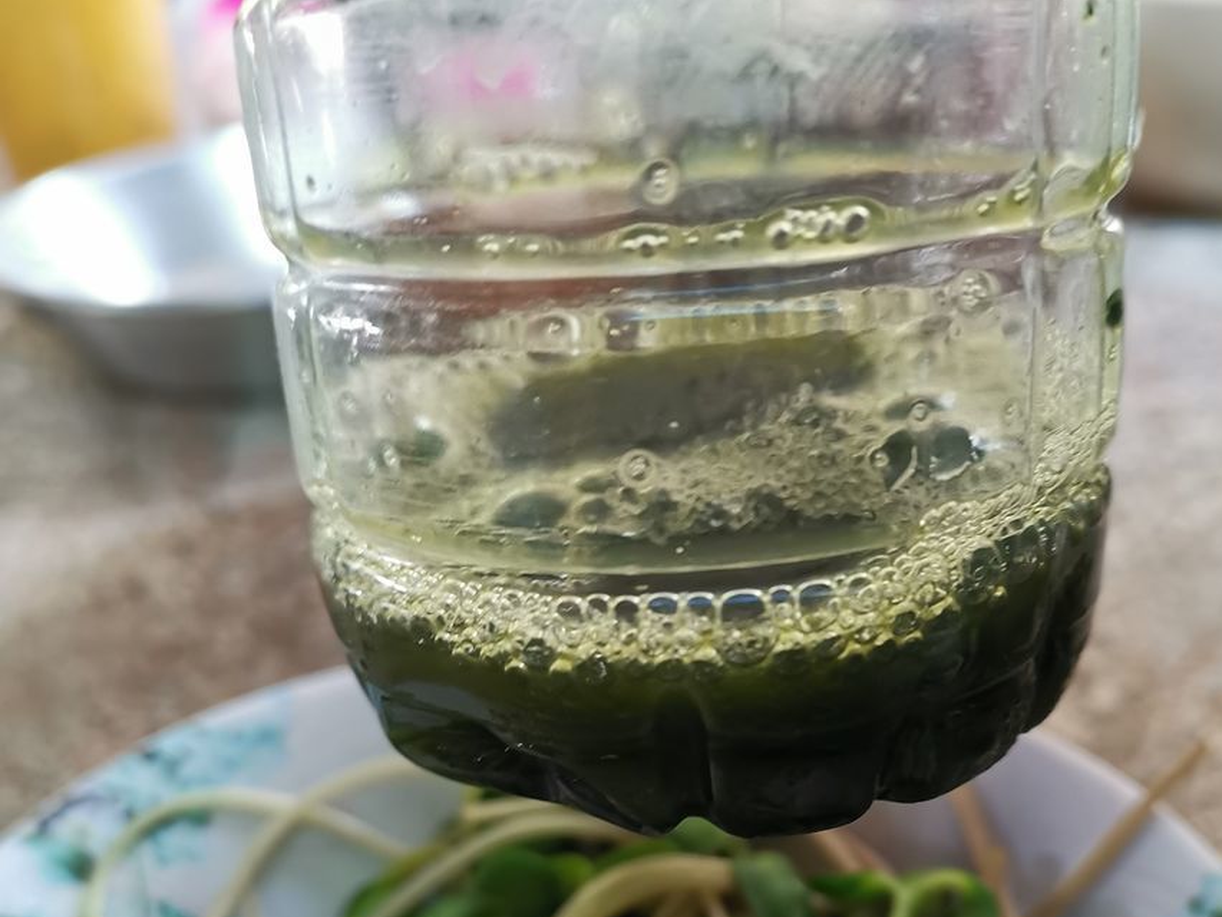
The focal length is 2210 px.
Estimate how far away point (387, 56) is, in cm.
19.8
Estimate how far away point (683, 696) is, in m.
0.181
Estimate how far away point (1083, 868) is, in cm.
25.0
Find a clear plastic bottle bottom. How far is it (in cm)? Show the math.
Location: (729, 678)
Opposite edges: (372, 693), (1076, 655)
Span in pixels = √((1076 - 372)² + (693 - 655)²) = 705 px
Physical span ≈ 5.9 cm
Distance = focal length · physical span / span in pixels = 2210 · 5.9 / 705 = 18.5 cm
